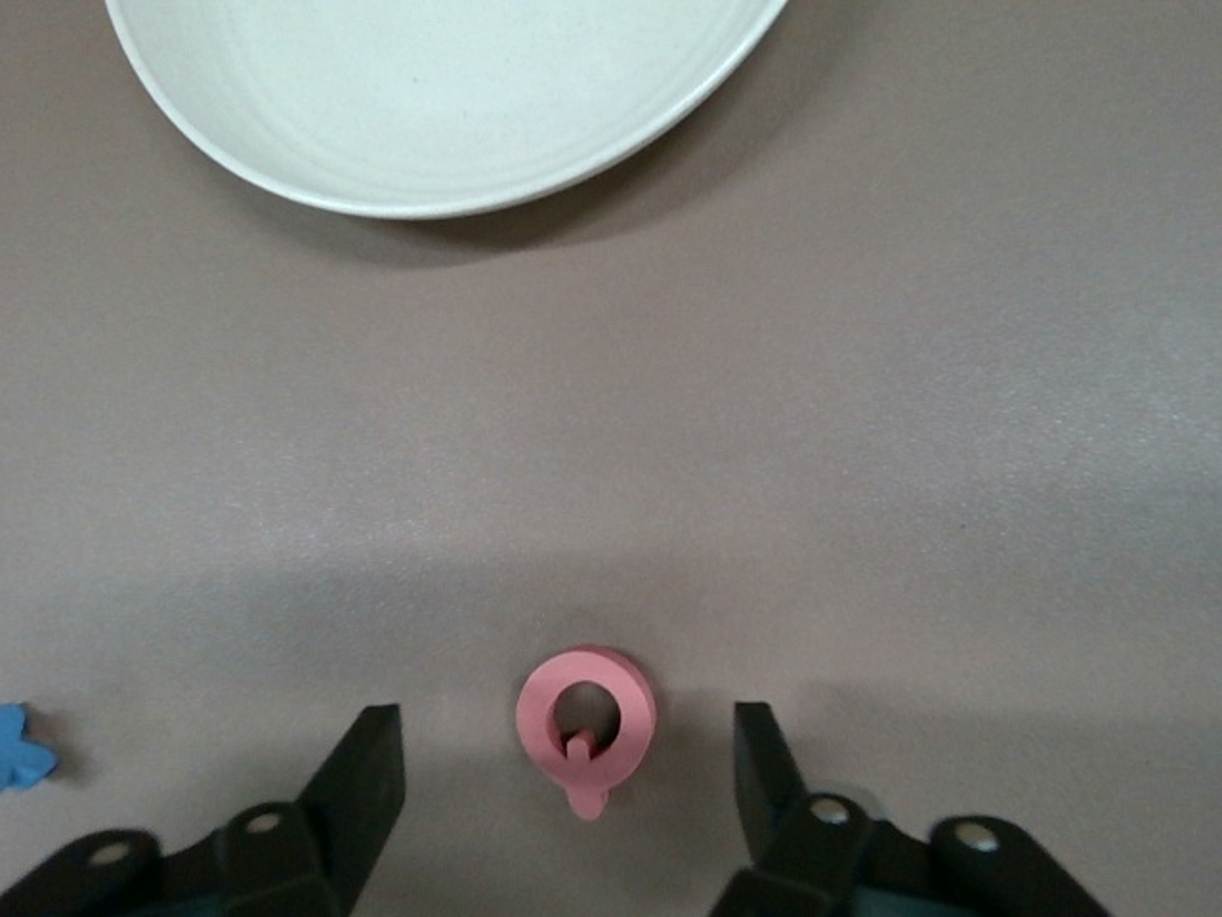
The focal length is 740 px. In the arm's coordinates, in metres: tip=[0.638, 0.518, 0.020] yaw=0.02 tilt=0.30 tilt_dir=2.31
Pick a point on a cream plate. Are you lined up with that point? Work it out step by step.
Cream plate: pixel (413, 109)
Going straight down, the gripper lands at: (588, 710)
Offset right in the image: about -0.046 m
Offset up in the image: about 0.160 m
Image right, in the arm's axes = (cos(yaw), sin(yaw)) = (cos(0.02), sin(0.02)) = (1.000, 0.020)
Image up, in the arm's axes = (-sin(yaw), cos(yaw)) = (-0.020, 1.000)
Move = offset right * image right + offset up * image up = -0.046 * (1.000, 0.020) + 0.160 * (-0.020, 1.000) = (-0.049, 0.159) m
New position = tip + move = (0.638, 0.518) + (-0.049, 0.159) = (0.589, 0.677) m
Length of the move = sqrt((-0.049)^2 + 0.159^2) = 0.166 m
Lined up (within 0.02 m)? 0.166 >= 0.02, so no
